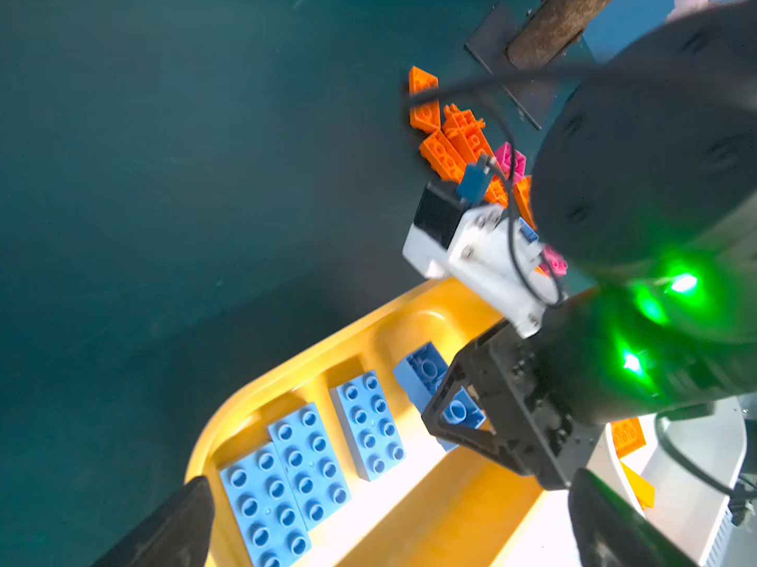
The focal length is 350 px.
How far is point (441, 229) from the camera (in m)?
0.183
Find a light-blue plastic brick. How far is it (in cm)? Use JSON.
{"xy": [360, 404], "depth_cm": 24.6}
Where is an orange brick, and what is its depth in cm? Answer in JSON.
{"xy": [426, 121], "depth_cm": 36.5}
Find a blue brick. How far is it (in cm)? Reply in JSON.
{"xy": [308, 456], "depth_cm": 22.2}
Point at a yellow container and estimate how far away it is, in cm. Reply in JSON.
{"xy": [447, 509], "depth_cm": 27.1}
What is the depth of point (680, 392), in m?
0.129
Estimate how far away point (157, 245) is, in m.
0.228
